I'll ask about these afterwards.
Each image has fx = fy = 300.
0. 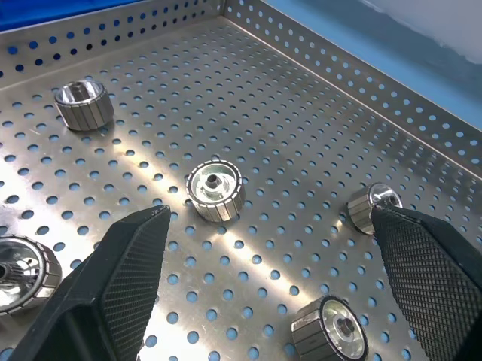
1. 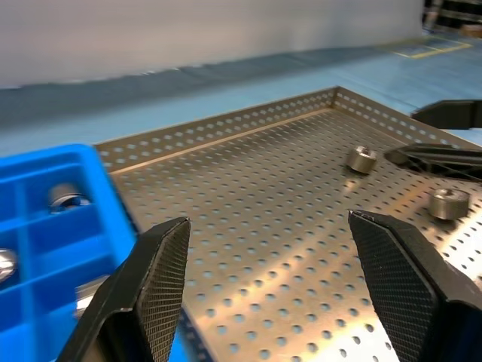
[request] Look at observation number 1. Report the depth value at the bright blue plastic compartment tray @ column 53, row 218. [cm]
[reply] 22.2 cm
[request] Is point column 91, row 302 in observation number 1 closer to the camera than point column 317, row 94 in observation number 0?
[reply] yes
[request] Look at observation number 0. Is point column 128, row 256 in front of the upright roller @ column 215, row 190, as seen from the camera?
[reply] yes
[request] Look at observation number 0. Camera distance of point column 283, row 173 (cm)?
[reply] 25.8 cm
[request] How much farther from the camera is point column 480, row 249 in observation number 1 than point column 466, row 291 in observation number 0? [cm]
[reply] 21.6 cm
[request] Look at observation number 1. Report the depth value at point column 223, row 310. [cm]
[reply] 21.4 cm
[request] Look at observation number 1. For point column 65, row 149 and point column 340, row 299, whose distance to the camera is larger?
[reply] point column 65, row 149
